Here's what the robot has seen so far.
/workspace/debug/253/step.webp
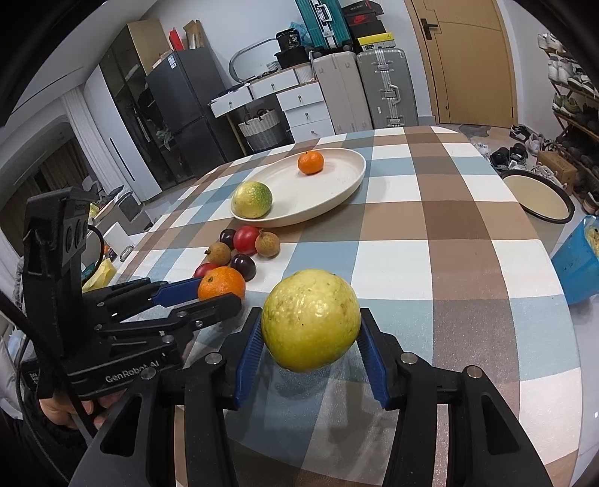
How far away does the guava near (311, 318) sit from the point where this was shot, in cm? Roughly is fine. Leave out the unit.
10

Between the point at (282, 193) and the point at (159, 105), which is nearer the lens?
point at (282, 193)

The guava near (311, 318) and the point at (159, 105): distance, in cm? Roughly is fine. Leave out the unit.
291

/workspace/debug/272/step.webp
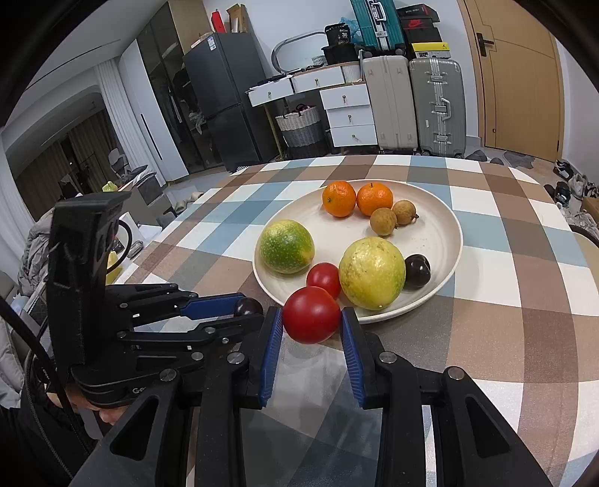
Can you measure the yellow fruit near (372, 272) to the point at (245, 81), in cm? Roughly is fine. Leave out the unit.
243

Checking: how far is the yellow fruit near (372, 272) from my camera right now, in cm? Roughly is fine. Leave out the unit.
16

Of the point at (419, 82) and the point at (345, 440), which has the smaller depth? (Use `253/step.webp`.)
point at (345, 440)

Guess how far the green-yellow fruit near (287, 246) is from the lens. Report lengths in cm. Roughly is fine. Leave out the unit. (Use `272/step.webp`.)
21

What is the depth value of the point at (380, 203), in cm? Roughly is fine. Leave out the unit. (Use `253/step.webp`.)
28

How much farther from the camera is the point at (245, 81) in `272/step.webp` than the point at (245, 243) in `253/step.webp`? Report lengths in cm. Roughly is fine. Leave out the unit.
143

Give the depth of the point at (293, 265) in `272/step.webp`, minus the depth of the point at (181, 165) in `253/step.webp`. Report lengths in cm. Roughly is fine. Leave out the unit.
-224

